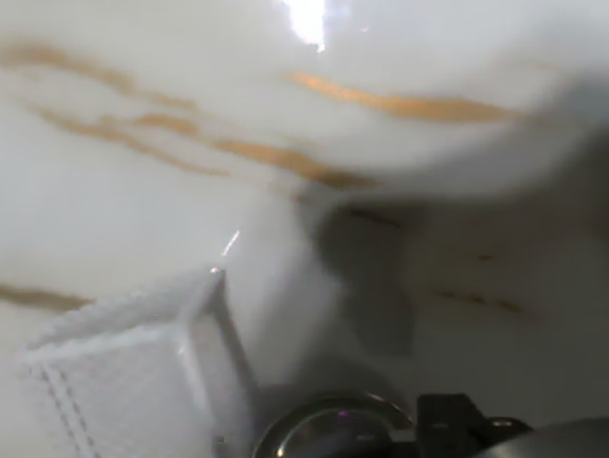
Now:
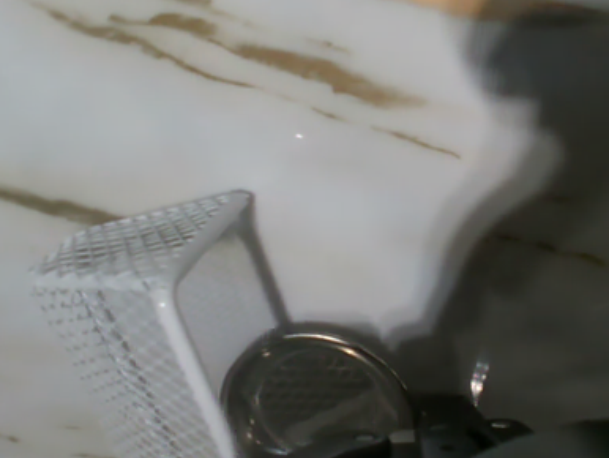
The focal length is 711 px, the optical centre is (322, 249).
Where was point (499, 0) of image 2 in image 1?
[439, 103]
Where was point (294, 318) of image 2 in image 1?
[262, 387]
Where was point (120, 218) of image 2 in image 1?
[95, 301]
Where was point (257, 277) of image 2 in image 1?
[228, 350]
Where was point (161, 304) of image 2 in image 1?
[180, 348]
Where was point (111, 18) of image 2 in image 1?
[101, 118]
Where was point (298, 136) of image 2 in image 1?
[269, 217]
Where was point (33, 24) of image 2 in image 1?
[24, 125]
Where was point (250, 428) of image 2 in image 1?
out of view
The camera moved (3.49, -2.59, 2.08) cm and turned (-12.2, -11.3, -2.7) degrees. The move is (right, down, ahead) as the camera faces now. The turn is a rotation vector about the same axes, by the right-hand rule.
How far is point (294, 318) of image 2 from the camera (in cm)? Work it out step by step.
Match in image 1: (262, 387)
Lens distortion: small
Corrected for the turn = (262, 387) rotated by (12.2, 11.3, 2.7) degrees = (400, 234)
Parallax in x = 400 − 294 = 106 px
Pixels from centre = 400 − 322 = 78 px
Depth = (focal length × move right − pixels from centre × move ahead) / parallax = (711 × 3.49 − 78 × 2.08) / 106 = (2481.39 − 162.24) / 106 = 2319.15 / 106 = 21.9 cm
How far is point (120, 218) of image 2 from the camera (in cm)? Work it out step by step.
Match in image 1: (95, 301)
Lens distortion: small
Corrected for the turn = (95, 301) rotated by (12.2, 11.3, 2.7) degrees = (243, 142)
Parallax in x = 243 − 120 = 123 px
Pixels from centre = 243 − 322 = -79 px
Depth = (focal length × move right − pixels from centre × move ahead) / parallax = (711 × 3.49 − (-79) × 2.08) / 123 = (2481.39 − (-164.32)) / 123 = 2645.71 / 123 = 21.5 cm
